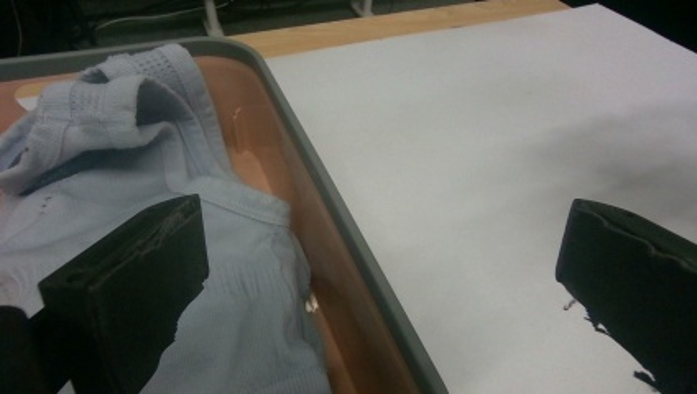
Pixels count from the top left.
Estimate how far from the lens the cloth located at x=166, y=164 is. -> 0.228 metres
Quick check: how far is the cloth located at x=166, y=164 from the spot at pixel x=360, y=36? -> 0.334 metres
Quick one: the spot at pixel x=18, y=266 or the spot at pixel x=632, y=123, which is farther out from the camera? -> The spot at pixel x=632, y=123
